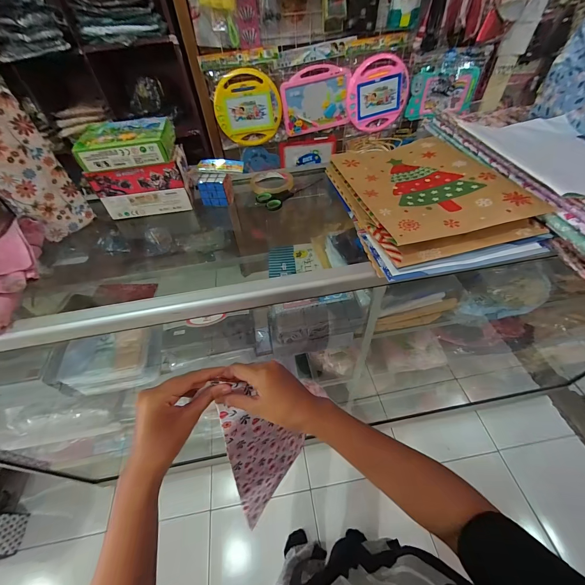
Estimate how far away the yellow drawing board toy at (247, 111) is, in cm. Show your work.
Edge pixels: (247, 67), (247, 146)
True size ≈ 34.1 cm
Size in the image = 146 − 67 = 79 px
Focal length ≈ 280 px
Distance = focal length × true size ÷ size in the image = 280 × 34.1 ÷ 79 = 120.9 cm
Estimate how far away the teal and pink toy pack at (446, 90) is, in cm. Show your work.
Edge pixels: (404, 117), (479, 68)
True size ≈ 39.9 cm
Size in the image = √((479 − 404)² + (117 − 68)²) = 90 px
Distance = focal length × true size ÷ size in the image = 280 × 39.9 ÷ 90 = 124.1 cm
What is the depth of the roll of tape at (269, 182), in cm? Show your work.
Edge pixels: (250, 184), (293, 180)
True size ≈ 9.9 cm
Size in the image = √((293 − 250)² + (184 − 180)²) = 43 px
Distance = focal length × true size ÷ size in the image = 280 × 9.9 ÷ 43 = 64.5 cm
